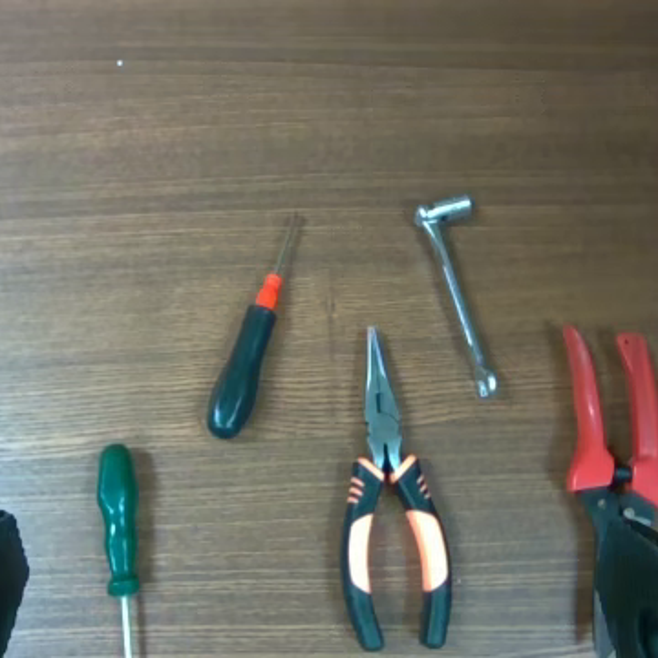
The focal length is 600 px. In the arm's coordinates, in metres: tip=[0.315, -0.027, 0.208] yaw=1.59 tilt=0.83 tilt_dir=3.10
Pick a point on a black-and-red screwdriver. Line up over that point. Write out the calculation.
Black-and-red screwdriver: at (234, 390)
Going straight down, the gripper lands at: (282, 567)
Offset right in the picture ≈ -0.028 m
Offset up in the picture ≈ 0.087 m
Picture right, in the arm's axes = (cos(yaw), sin(yaw)) = (cos(1.59), sin(1.59)) = (-0.019, 1.000)
Picture up, in the arm's axes = (-sin(yaw), cos(yaw)) = (-1.000, -0.019)
Move = offset right · picture right + offset up · picture up = -0.028 · (-0.019, 1.000) + 0.087 · (-1.000, -0.019) = (-0.086, -0.030) m
New position = tip + move = (0.315, -0.027) + (-0.086, -0.030) = (0.229, -0.057) m
Length of the move = √((-0.086)² + (-0.030)²) = 0.091 m
Lined up to begin with (within 0.02 m)? 0.091 ≥ 0.02, so no
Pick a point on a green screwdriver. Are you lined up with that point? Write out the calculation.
Green screwdriver: at (117, 476)
Going straight down, the gripper lands at: (282, 567)
Offset right in the picture ≈ -0.084 m
Offset up in the picture ≈ 0.042 m
Picture right, in the arm's axes = (cos(yaw), sin(yaw)) = (cos(1.59), sin(1.59)) = (-0.019, 1.000)
Picture up, in the arm's axes = (-sin(yaw), cos(yaw)) = (-1.000, -0.019)
Move = offset right · picture right + offset up · picture up = -0.084 · (-0.019, 1.000) + 0.042 · (-1.000, -0.019) = (-0.040, -0.085) m
New position = tip + move = (0.315, -0.027) + (-0.040, -0.085) = (0.275, -0.112) m
Length of the move = √((-0.040)² + (-0.085)²) = 0.094 m
Lined up (within 0.02 m)? 0.094 ≥ 0.02, so no
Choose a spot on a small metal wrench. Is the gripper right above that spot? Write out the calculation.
Small metal wrench: at (446, 211)
Going straight down, the gripper lands at: (282, 567)
Offset right in the picture ≈ 0.097 m
Offset up in the picture ≈ 0.208 m
Picture right, in the arm's axes = (cos(yaw), sin(yaw)) = (cos(1.59), sin(1.59)) = (-0.019, 1.000)
Picture up, in the arm's axes = (-sin(yaw), cos(yaw)) = (-1.000, -0.019)
Move = offset right · picture right + offset up · picture up = 0.097 · (-0.019, 1.000) + 0.208 · (-1.000, -0.019) = (-0.210, 0.093) m
New position = tip + move = (0.315, -0.027) + (-0.210, 0.093) = (0.105, 0.066) m
Length of the move = √((-0.210)² + 0.093²) = 0.230 m
Lined up (within 0.02 m)? 0.230 ≥ 0.02, so no
